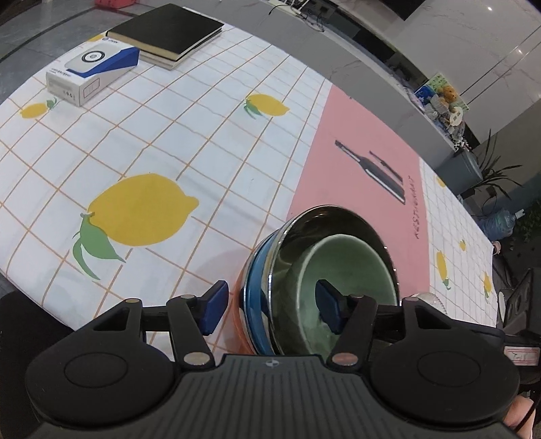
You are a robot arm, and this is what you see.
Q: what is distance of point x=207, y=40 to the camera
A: 35.3 cm
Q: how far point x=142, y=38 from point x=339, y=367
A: 43.4 cm
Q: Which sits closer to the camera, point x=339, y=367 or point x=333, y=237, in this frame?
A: Point x=339, y=367
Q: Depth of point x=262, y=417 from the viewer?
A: 4.1 cm
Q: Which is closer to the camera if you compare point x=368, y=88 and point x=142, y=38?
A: Point x=142, y=38
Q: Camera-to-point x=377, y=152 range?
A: 45.6 cm
